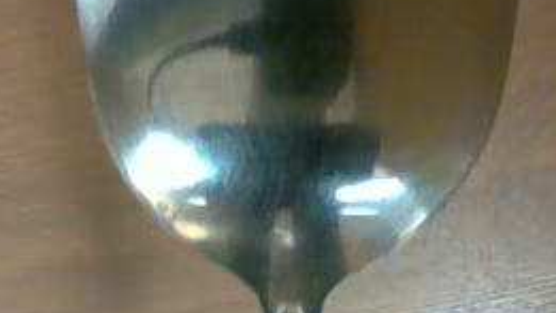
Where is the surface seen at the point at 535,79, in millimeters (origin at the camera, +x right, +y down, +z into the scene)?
(66, -19, 176)

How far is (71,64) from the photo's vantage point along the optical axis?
0.571ft

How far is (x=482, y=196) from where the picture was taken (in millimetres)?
183

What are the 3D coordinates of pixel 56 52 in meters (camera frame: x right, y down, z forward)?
(-0.055, -0.026, 0.174)

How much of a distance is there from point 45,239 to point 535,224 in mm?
131

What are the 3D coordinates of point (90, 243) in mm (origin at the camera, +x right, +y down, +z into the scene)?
(-50, 23, 184)

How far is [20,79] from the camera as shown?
0.175 m

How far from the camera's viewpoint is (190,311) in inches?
7.44

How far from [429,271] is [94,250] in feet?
0.297

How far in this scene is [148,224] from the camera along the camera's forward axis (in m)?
0.183

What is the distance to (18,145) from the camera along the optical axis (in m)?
0.179

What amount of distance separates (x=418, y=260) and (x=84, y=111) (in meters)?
0.096

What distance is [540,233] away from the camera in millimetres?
185

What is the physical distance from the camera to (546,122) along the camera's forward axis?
0.178 m

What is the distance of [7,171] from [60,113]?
0.021 metres

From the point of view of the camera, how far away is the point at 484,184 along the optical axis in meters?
0.182

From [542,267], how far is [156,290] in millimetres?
105
